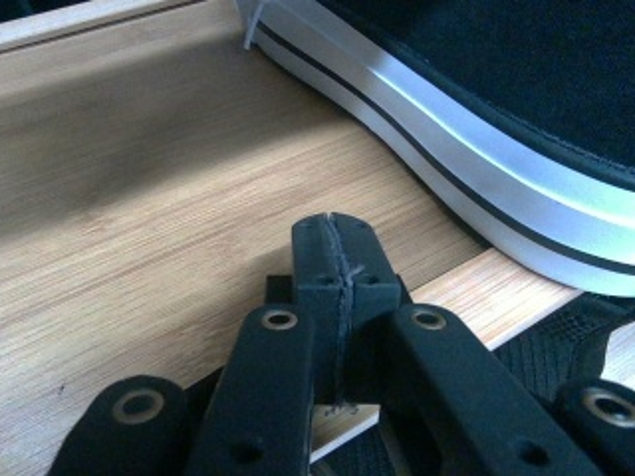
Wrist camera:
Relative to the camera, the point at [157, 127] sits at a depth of 6.0 inches.
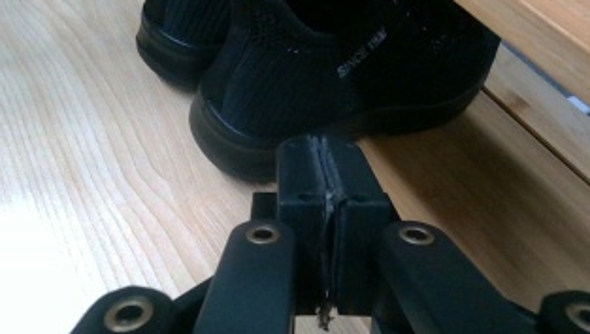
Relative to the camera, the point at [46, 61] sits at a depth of 12.1 inches.
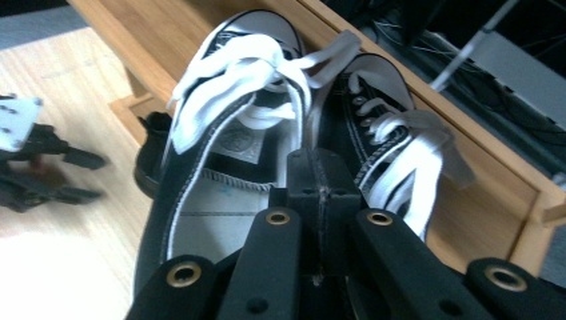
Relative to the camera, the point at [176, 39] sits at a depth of 10.4 inches.
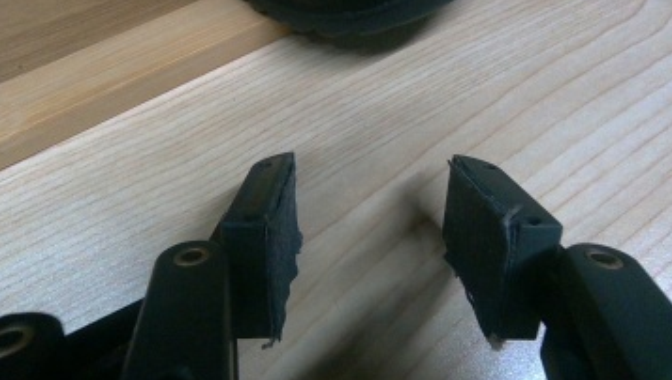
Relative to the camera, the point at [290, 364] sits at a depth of 3.8 inches.
